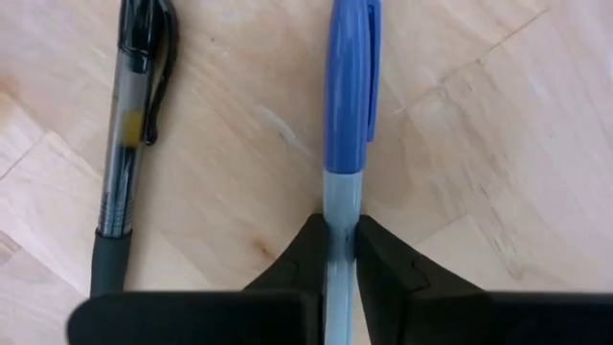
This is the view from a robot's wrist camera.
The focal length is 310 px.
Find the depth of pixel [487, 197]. Roughly 9.8 centimeters from the viewpoint.
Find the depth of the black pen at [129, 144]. Roughly 9.0 centimeters from the viewpoint.
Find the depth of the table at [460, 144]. Roughly 9.3 centimeters from the viewpoint.
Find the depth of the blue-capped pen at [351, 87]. Roughly 7.8 centimeters from the viewpoint.
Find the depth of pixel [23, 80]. Roughly 9.0 centimeters from the viewpoint.
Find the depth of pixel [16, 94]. Roughly 9.2 centimeters from the viewpoint.
